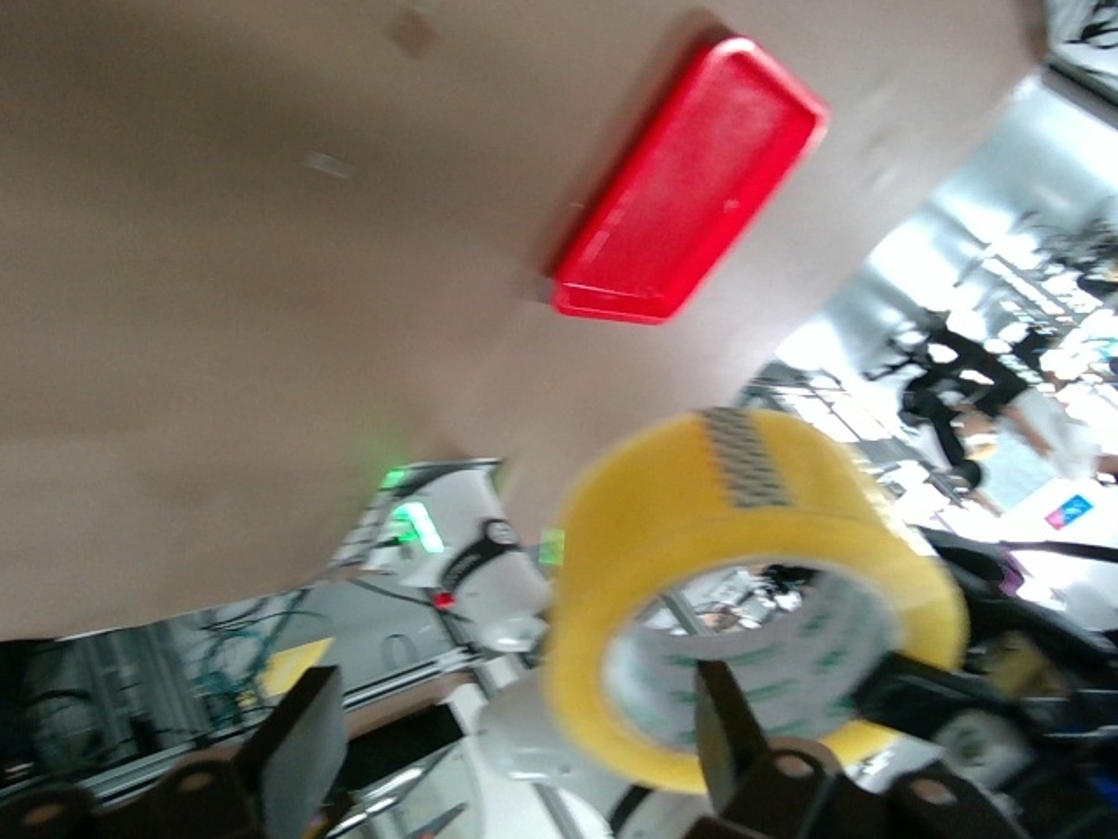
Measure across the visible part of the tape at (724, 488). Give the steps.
True size ≈ 14.0 cm
Opposite edges: (551, 632), (933, 555)
Size in pixels = √((933 - 551)² + (632 - 555)²) = 390 px
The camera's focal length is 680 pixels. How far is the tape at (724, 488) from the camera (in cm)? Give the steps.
Depth = focal length · true size / size in pixels = 680 · 14.0 / 390 = 24.4 cm
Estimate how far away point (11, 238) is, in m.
0.427
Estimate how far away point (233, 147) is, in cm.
46.3
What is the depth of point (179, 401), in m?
0.602
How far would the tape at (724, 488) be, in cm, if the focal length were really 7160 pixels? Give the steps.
Depth = focal length · true size / size in pixels = 7160 · 14.0 / 390 = 257.0 cm
